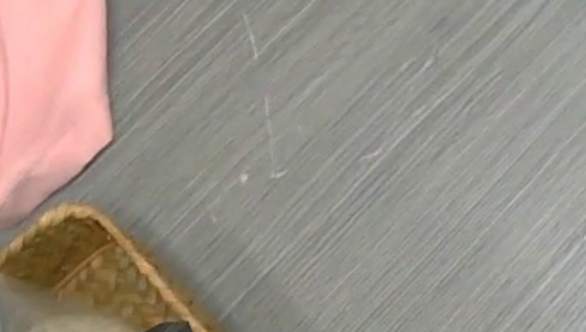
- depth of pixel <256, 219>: 0.39 meters
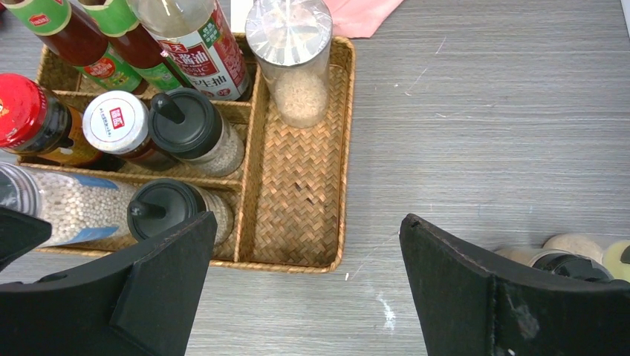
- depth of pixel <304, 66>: 0.25 meters
